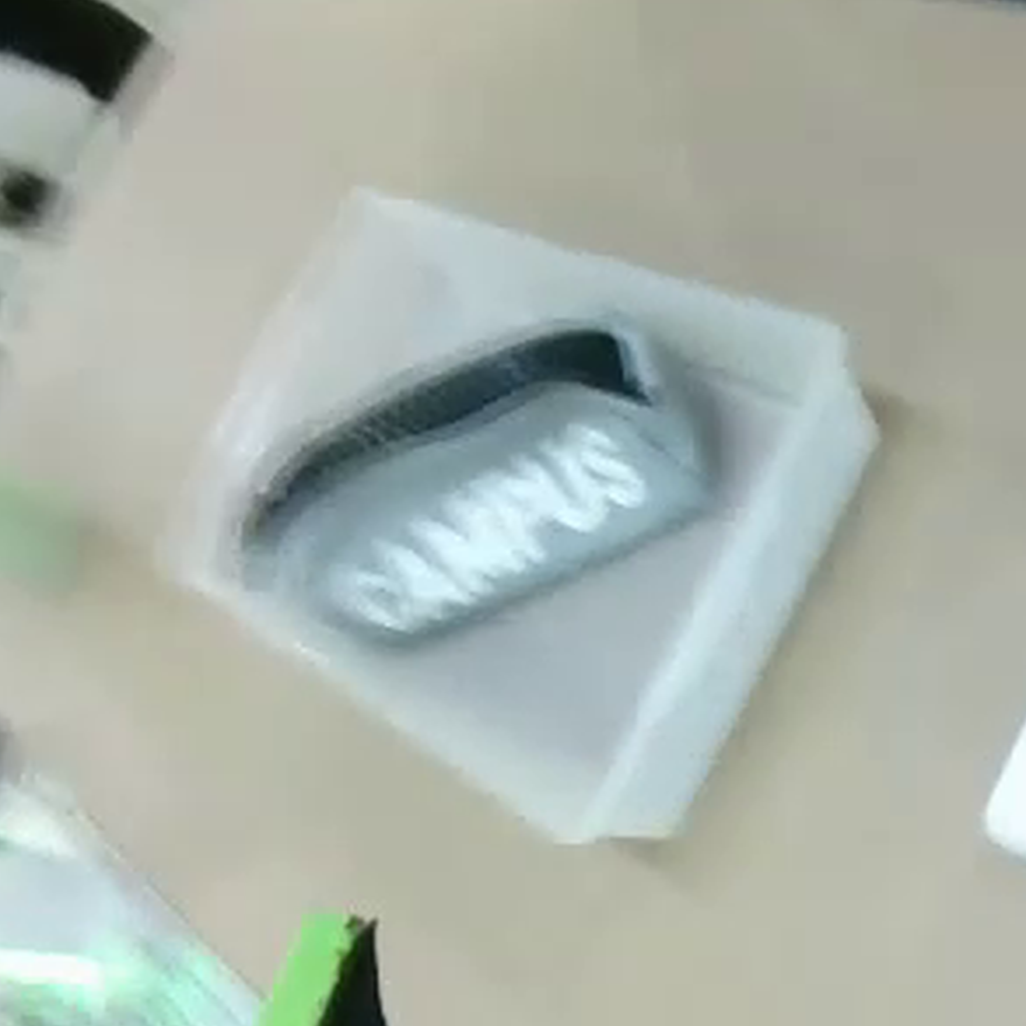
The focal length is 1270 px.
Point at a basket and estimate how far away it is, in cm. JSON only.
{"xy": [660, 712], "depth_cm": 45.7}
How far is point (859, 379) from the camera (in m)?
0.535
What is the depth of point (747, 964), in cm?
47.7
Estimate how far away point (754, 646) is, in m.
0.502
